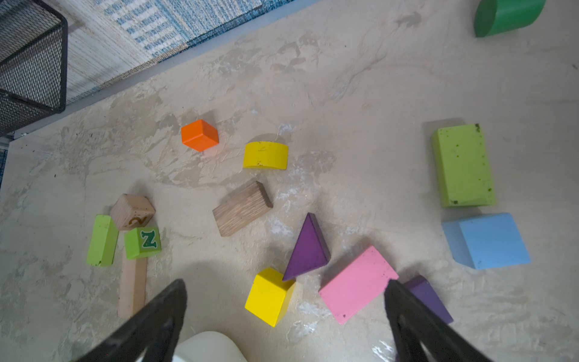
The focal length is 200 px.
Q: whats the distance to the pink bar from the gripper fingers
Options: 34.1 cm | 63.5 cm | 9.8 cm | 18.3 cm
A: 9.8 cm
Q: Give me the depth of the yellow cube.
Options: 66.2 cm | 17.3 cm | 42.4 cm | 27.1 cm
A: 17.3 cm
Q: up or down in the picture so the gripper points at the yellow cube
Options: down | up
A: down
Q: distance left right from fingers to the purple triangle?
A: Right by 1.8 cm
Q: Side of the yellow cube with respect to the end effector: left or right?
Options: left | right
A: left
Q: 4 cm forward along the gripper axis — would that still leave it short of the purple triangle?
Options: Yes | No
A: Yes
